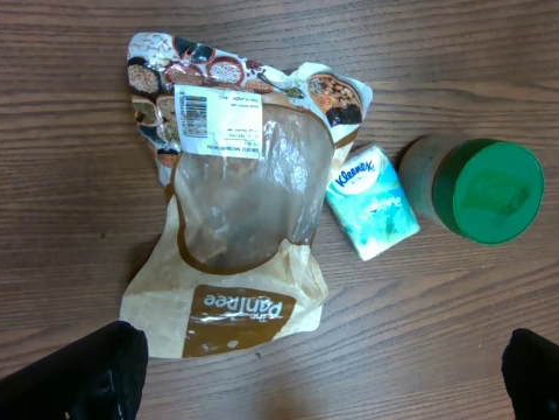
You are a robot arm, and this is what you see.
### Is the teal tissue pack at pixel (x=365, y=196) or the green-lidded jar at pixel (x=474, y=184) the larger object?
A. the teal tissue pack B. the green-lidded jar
B

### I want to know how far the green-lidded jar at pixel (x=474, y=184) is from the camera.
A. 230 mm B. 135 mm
A

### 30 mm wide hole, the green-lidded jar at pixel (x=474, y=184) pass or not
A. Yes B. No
B

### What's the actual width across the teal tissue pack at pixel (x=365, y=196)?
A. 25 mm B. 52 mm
B

